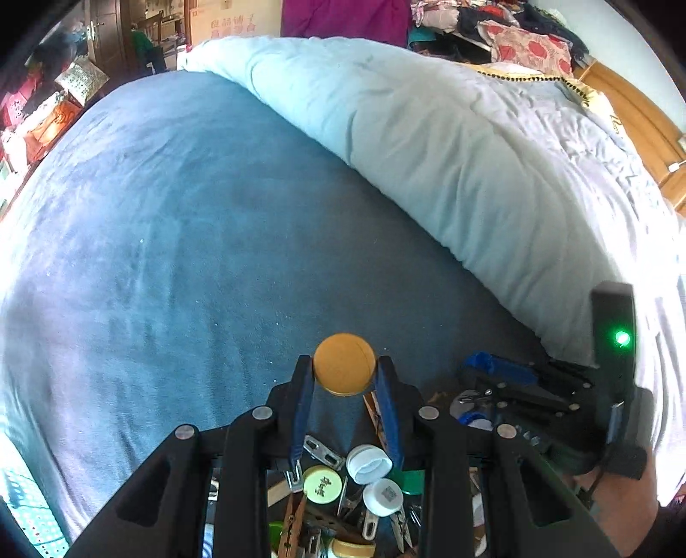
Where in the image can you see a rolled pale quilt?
(471, 171)

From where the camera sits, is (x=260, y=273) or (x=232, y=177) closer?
(x=260, y=273)

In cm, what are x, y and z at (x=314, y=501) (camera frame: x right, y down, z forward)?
(-2.2, 15.2, 14.7)

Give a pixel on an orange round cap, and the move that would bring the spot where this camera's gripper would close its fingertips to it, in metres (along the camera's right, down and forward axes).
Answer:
[344, 358], offset (0.000, -0.006, -0.015)

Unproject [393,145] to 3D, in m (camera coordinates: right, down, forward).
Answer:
(0.053, -0.160, 0.248)

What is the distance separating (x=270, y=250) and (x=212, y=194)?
4.51 inches

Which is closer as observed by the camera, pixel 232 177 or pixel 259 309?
pixel 259 309

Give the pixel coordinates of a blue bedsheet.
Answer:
(193, 236)

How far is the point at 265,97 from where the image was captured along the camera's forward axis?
339mm

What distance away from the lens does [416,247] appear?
0.916 ft

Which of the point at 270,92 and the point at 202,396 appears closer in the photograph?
the point at 202,396

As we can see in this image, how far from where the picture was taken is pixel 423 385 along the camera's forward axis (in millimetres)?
214

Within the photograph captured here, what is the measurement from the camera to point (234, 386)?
18.6 cm

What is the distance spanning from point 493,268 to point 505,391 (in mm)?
136

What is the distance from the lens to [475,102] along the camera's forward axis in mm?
403

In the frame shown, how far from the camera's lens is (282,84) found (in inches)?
12.03

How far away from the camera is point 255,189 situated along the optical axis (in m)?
0.278

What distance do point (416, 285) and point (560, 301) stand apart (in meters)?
0.155

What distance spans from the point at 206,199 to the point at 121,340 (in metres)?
0.182

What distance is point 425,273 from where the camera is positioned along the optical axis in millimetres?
267

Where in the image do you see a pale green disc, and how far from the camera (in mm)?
[322, 484], 155 mm
